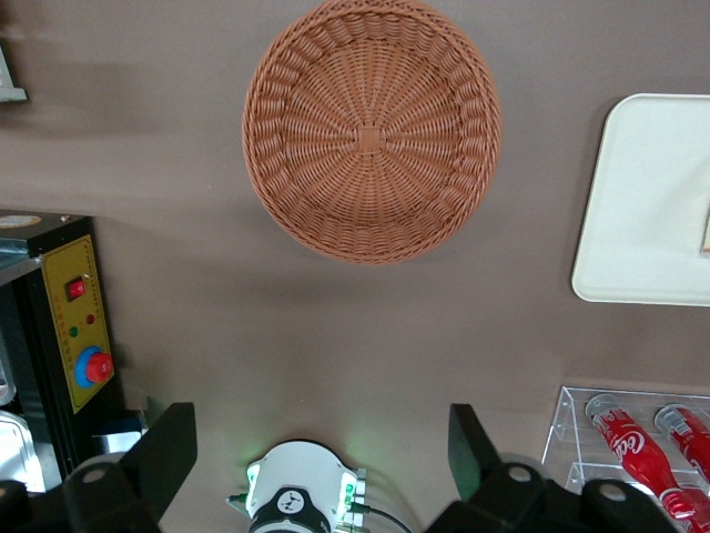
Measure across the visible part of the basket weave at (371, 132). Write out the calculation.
Physical span ≈ 28.7 cm
Edge pixels: (243, 132), (499, 132)
Span in pixels = 499 − 243 = 256 px
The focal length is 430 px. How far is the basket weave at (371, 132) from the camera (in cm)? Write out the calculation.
Depth = focal length × physical span / span in pixels = 430 × 28.7 / 256 = 48.2 cm
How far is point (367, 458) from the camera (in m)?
0.724
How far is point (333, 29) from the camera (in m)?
0.461
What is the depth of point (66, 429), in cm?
57.7
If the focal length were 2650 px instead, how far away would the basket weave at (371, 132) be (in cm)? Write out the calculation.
Depth = focal length × physical span / span in pixels = 2650 × 28.7 / 256 = 297.1 cm
